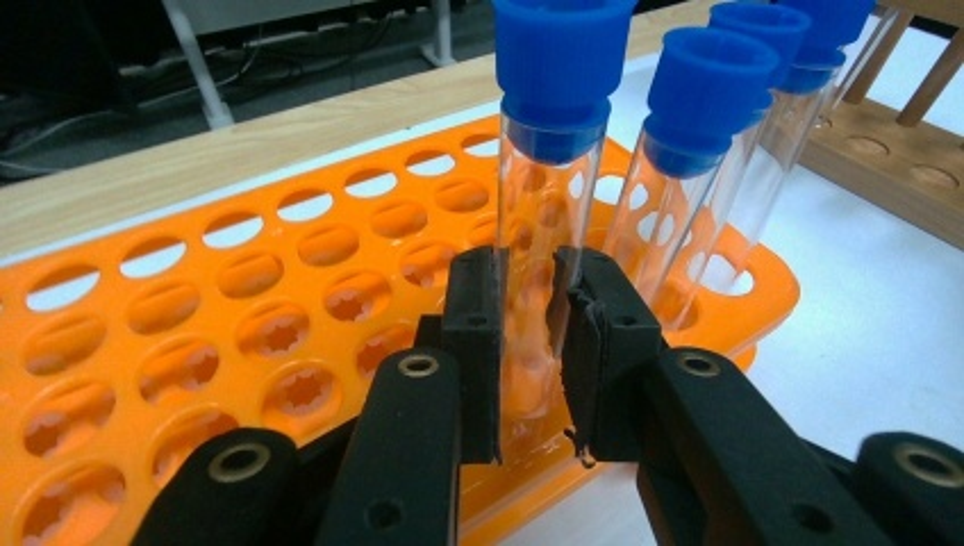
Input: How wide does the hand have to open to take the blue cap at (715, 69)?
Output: I'd say 1.6 cm.
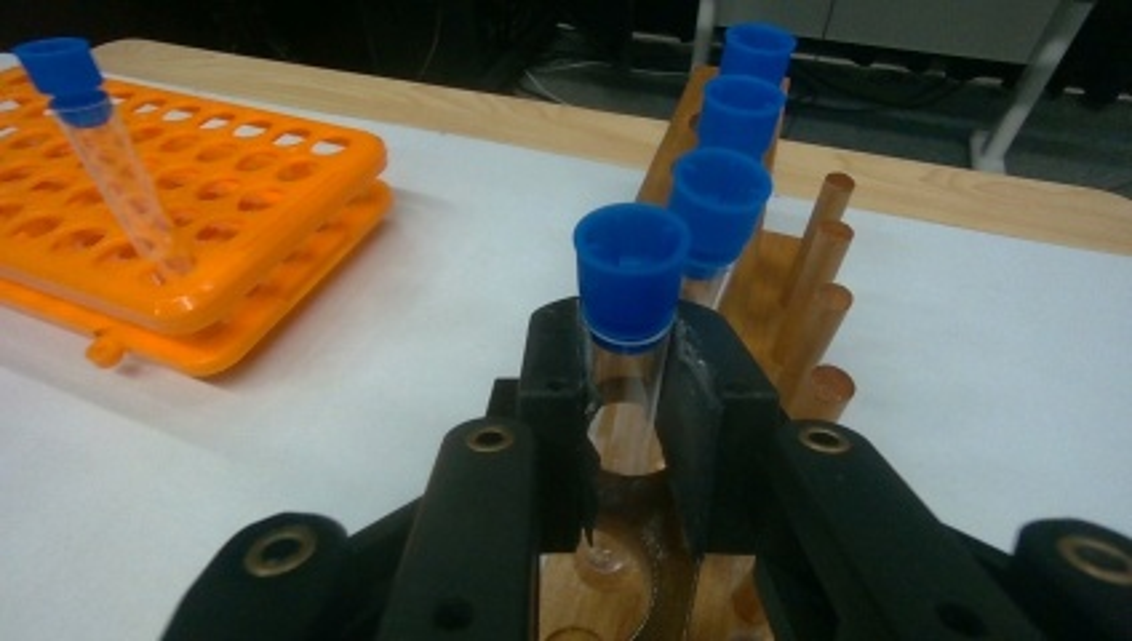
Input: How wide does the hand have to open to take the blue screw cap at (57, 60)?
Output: I'd say 1.4 cm.
